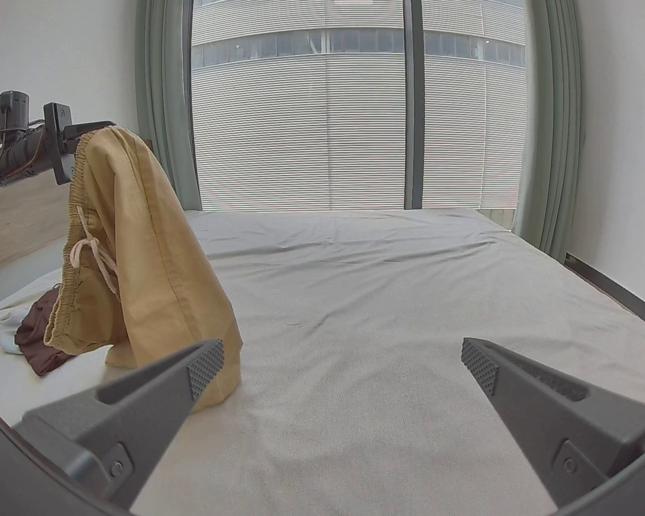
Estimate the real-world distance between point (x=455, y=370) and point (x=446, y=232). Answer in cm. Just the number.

75

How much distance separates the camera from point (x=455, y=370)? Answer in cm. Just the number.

41

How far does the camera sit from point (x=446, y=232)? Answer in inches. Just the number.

40

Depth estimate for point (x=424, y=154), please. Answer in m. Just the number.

1.31

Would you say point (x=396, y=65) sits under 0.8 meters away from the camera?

no

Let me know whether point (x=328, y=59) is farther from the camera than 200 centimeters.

no

